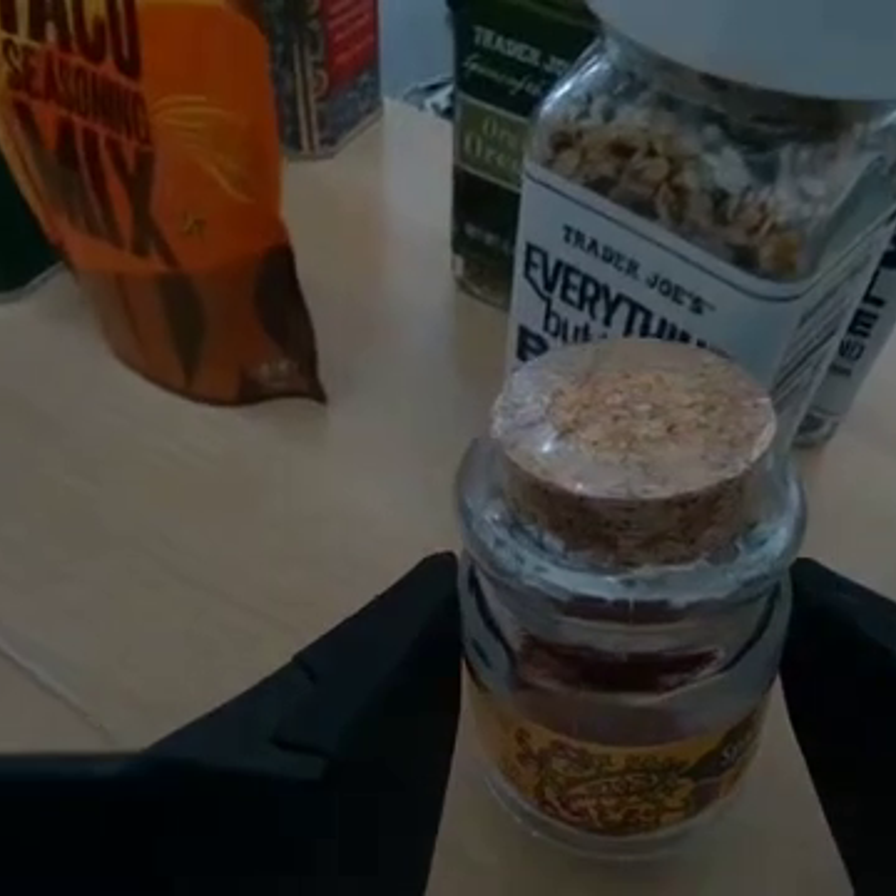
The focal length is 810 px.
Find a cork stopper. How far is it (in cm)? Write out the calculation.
Location: (633, 421)
Edges: (504, 452), (765, 452)
Span in the image = 765 − 504 = 261 px
Actual span ≈ 2.5 cm
Depth = focal length × actual span ÷ span in the image = 810 × 2.5 ÷ 261 = 7.8 cm
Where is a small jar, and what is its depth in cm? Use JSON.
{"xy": [628, 481], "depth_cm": 7.4}
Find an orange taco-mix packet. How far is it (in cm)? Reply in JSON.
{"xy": [125, 83], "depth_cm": 12.0}
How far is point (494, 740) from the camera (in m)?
0.10
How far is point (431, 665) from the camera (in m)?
0.08
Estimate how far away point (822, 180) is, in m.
0.09
